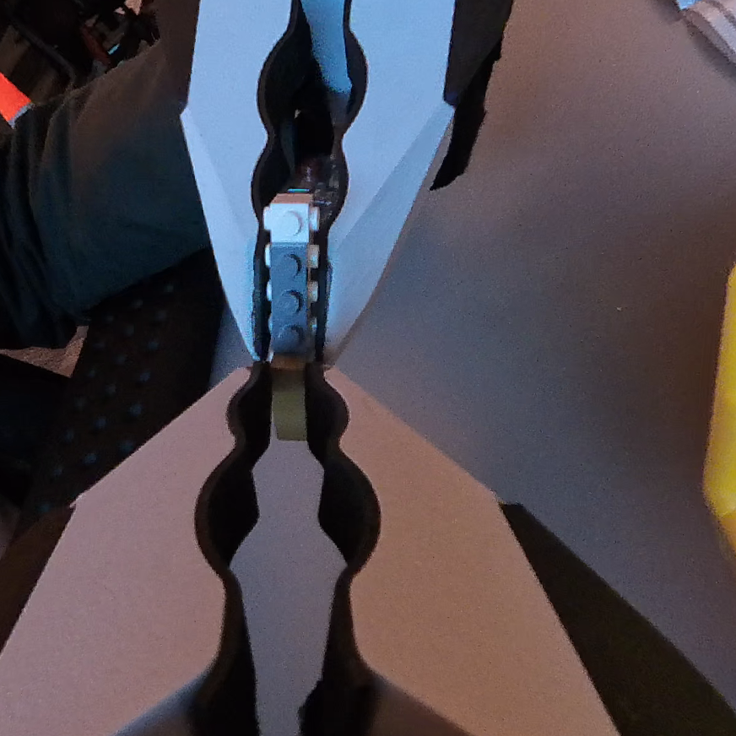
Which of point column 4, row 213 and point column 50, row 698 is the camera farther from?
Answer: point column 4, row 213
Which of point column 134, row 571 and point column 2, row 435 is the camera farther from?
Answer: point column 2, row 435
Which of point column 516, row 77 and point column 53, row 495 is the camera farther from?
Answer: point column 516, row 77
Measure point column 134, row 571 to point column 2, row 435, straight line. Measure in cm.
Answer: 35.4
Does point column 349, row 42 fall at a range of less than 8 centimeters from the camera?
Answer: nope
I want to know how far point column 516, row 77 is from point column 349, row 42. Measure in cm.
Answer: 21.0
